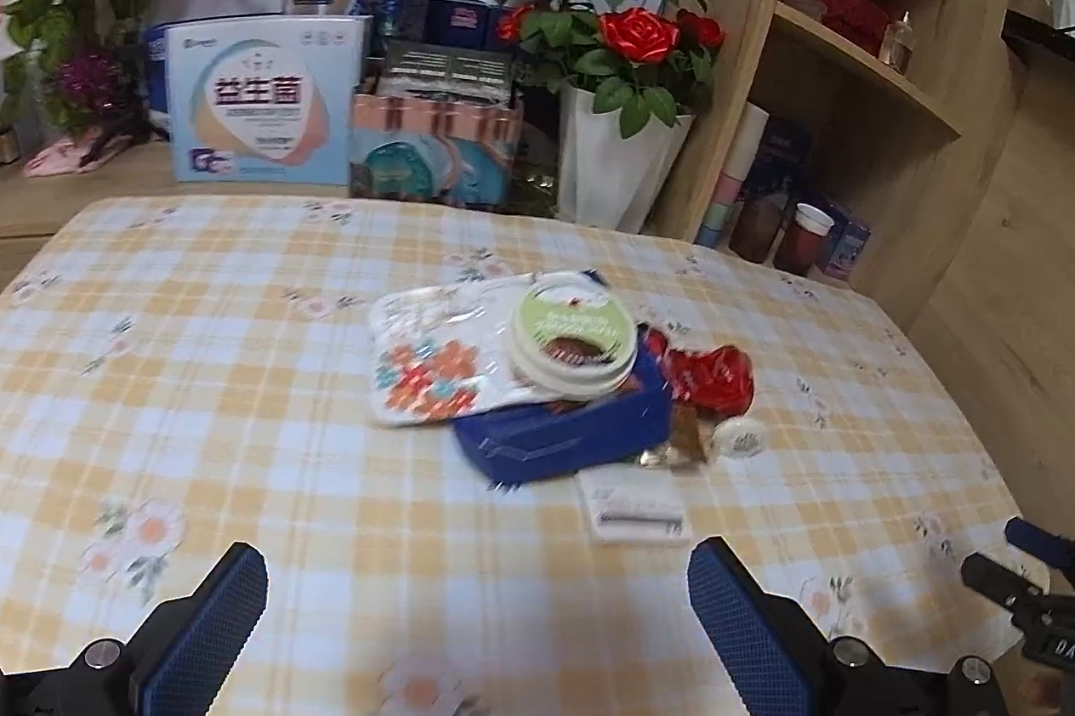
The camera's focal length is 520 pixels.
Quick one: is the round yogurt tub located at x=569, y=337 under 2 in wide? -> no
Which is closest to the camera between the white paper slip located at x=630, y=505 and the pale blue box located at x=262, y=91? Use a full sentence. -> Measured from the camera, the closer of the white paper slip located at x=630, y=505 and the pale blue box located at x=262, y=91 is the white paper slip.
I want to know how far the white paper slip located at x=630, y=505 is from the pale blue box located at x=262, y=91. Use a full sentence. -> distance from the white paper slip located at x=630, y=505 to the pale blue box located at x=262, y=91 is roughly 25.3 in
